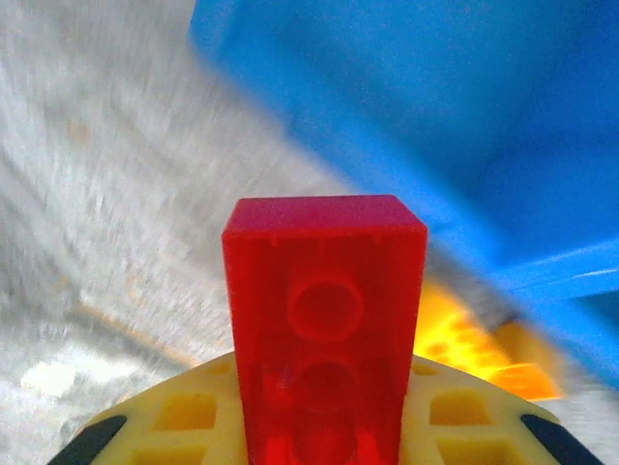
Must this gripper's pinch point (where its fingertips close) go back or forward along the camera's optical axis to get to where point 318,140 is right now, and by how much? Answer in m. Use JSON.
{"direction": "forward", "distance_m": 0.047}

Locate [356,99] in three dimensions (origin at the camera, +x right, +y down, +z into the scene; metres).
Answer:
(0.021, -0.065, 0.185)

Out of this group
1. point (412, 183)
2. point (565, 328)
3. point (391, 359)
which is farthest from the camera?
point (565, 328)

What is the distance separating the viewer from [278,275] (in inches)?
2.20

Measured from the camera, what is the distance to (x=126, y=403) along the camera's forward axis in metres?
0.064

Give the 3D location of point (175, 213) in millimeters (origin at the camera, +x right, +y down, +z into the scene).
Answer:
(-65, -9, 178)

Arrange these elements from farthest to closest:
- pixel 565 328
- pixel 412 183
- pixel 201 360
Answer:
pixel 201 360
pixel 565 328
pixel 412 183

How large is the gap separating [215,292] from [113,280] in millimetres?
47

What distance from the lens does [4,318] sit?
0.169 meters

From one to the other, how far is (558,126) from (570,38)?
0.226ft

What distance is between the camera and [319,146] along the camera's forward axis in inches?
5.83

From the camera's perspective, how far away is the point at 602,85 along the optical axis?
0.164 meters

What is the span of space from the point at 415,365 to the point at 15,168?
18.1 centimetres

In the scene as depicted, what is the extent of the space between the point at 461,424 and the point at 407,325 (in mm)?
19

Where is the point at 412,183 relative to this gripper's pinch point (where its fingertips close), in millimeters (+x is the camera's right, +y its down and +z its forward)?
(34, -53, 45)

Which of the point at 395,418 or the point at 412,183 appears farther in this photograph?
the point at 412,183

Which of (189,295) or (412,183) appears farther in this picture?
(189,295)

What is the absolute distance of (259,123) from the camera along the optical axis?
0.180 meters

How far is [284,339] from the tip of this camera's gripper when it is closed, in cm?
3.9

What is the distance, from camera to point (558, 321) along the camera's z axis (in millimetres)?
159

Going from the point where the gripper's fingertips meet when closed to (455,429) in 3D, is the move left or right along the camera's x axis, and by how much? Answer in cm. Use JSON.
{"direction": "right", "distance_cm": 2.0}

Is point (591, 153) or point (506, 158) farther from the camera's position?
point (506, 158)

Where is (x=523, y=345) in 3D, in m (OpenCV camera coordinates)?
(0.111, 0.060, 0.200)

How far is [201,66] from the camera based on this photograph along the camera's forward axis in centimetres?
17.2

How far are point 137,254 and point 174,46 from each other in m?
0.096

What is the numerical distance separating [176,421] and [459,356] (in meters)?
0.144

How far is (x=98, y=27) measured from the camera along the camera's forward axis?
16.2cm
